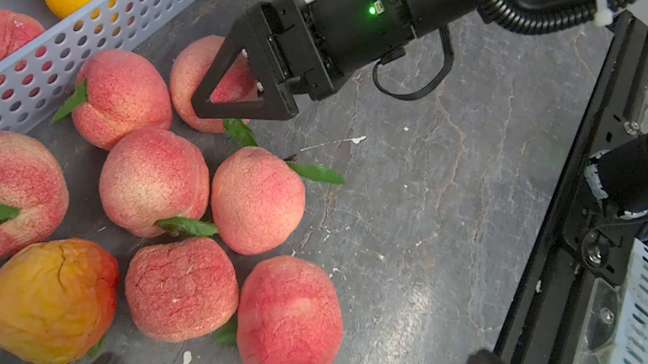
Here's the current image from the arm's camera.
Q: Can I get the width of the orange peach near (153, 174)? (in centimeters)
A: I'd say 6.7 centimetres.
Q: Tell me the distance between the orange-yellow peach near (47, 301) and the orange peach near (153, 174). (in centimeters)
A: Around 8.2 centimetres.
